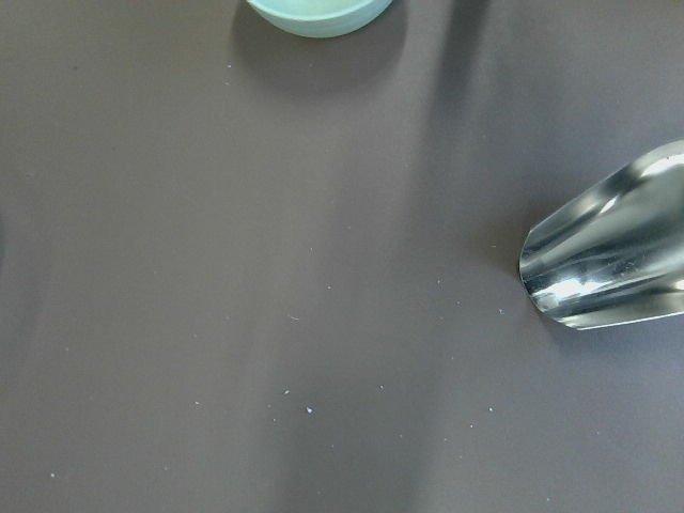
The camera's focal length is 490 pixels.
As far as I can tell, the surface at (270, 399) is 34 centimetres from the camera.
The vector from the surface at (627, 234) to the surface at (604, 463) has a length of 14 centimetres.
The camera sees the surface at (604, 463) at a depth of 30 centimetres.
Straight-line distance, the surface at (232, 162) to the surface at (215, 294): 10 centimetres.
Relative to the camera, the surface at (556, 475) sits at a depth of 30 centimetres.
Relative to the camera, the surface at (44, 494) sits at a depth of 35 centimetres.
